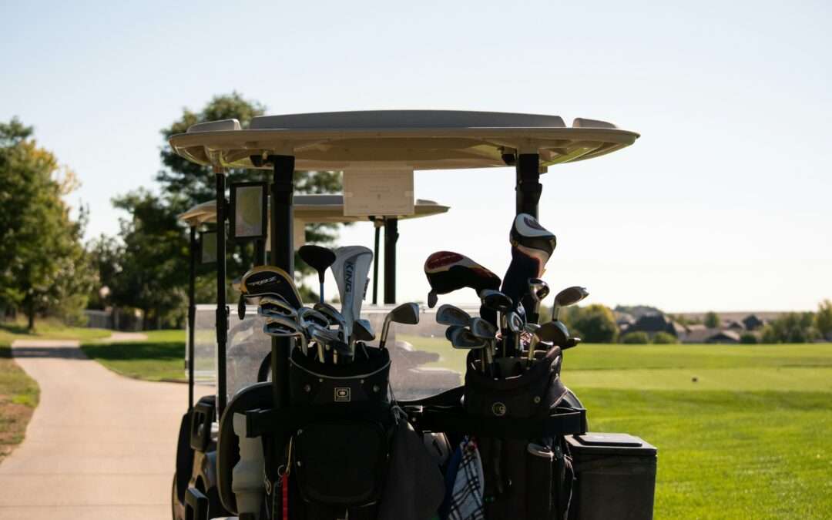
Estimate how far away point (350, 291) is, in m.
3.762
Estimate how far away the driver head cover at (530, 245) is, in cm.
376.2
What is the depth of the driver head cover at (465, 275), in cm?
378.5
